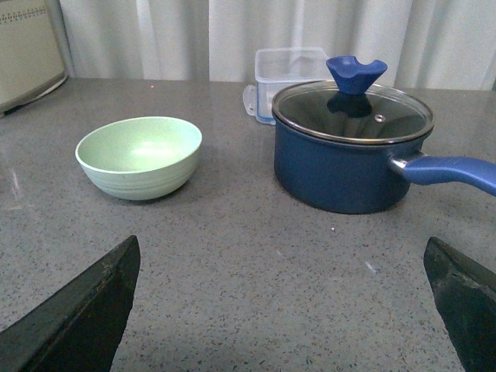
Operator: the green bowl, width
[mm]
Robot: 122 millimetres
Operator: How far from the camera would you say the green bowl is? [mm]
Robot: 427 millimetres
